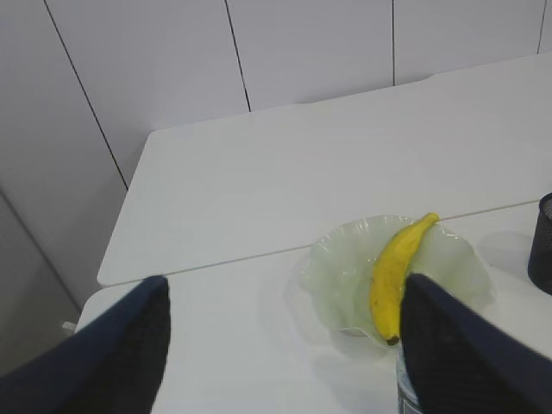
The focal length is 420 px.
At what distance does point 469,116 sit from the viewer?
933 mm

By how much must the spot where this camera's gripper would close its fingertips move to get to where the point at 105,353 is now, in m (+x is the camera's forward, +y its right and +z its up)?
(-0.039, -0.035, 0.001)

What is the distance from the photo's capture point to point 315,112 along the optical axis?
1097 mm

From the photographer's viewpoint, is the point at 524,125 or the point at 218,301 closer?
the point at 218,301

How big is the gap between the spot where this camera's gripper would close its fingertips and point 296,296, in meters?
0.475

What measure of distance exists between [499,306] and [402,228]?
5.95 inches

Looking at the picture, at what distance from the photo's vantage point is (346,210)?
2.384ft

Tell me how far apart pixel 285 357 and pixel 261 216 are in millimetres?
294

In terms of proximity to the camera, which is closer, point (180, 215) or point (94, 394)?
point (94, 394)

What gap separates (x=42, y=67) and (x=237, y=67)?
0.476 m

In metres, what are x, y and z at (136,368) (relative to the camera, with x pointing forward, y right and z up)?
(0.097, -0.032, -0.040)

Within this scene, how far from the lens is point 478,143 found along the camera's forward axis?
2.747 feet

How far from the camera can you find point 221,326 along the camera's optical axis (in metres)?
0.562

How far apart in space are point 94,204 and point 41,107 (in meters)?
0.319

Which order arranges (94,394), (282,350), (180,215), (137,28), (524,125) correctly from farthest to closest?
(137,28)
(524,125)
(180,215)
(282,350)
(94,394)

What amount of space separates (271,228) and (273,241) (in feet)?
0.122

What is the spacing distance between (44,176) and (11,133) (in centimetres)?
14.4

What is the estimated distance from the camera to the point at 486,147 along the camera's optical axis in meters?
0.820

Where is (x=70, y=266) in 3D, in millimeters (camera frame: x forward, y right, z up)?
(1409, -681, -241)

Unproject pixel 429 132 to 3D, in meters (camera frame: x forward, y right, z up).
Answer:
(0.905, 0.325, 0.130)

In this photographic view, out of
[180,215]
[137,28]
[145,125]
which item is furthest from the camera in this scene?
[145,125]

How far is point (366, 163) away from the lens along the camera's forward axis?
846 mm

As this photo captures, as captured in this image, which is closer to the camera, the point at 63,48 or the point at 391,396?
the point at 391,396

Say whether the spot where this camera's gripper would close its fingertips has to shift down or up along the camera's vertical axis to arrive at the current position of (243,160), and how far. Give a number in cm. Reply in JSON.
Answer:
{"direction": "up", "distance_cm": 10.5}

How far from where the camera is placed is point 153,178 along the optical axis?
94.5 cm

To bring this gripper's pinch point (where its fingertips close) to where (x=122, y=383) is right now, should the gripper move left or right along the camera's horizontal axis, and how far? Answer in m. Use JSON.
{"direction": "left", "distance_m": 0.035}

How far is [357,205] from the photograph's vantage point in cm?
73.3
